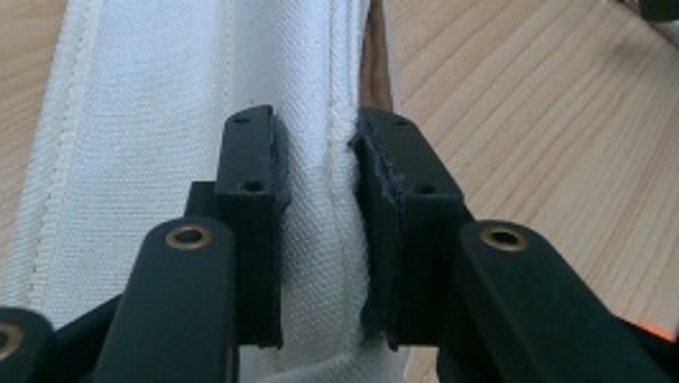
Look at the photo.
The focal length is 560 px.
Q1. camera to the spot at pixel [575, 312] distance pls
[inches] Return JSON.
A1. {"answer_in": 2.6}

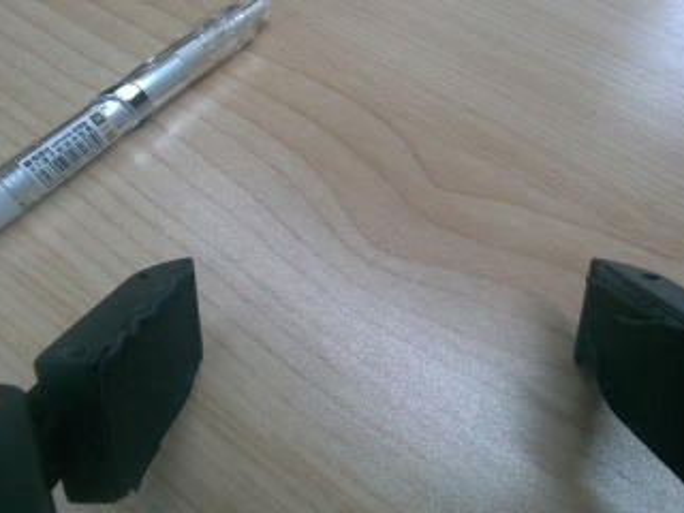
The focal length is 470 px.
Q2. camera to the spot at pixel [595, 63] distance pls
[inches] Return JSON.
A2. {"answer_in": 5.6}

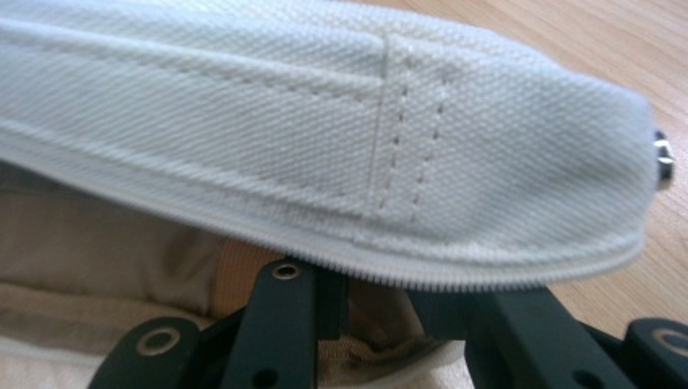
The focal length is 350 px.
Q3. camera to the spot at pixel [586, 38] distance pls
[inches] Return JSON.
A3. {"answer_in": 7.0}

